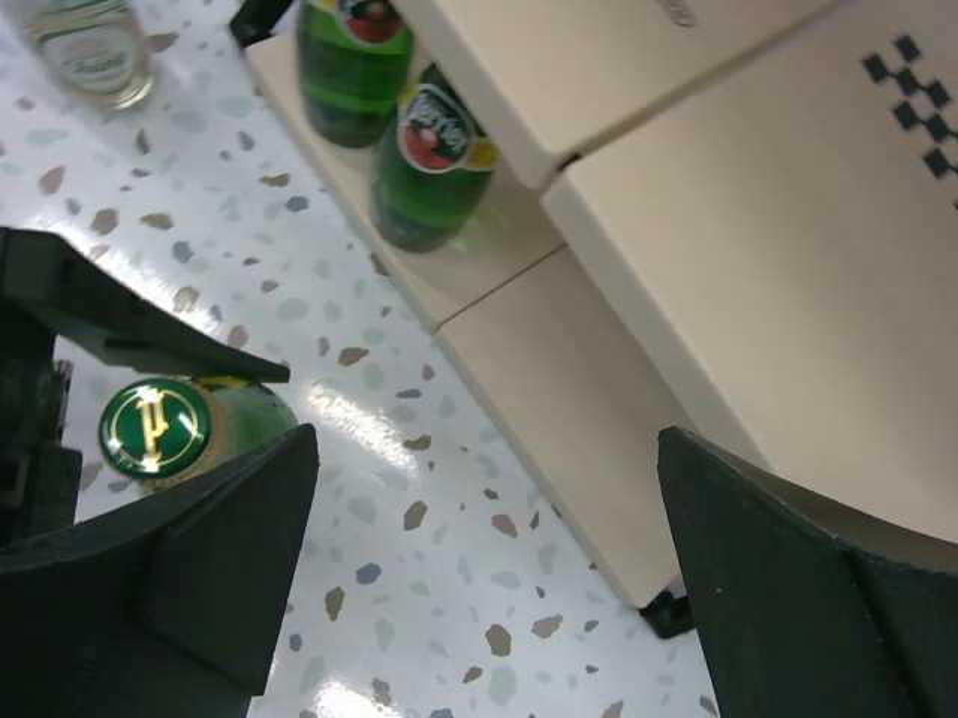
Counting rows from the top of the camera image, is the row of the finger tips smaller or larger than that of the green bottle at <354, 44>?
larger
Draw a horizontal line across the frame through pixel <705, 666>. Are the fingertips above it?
yes
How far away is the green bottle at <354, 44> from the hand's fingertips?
approx. 10.0 inches
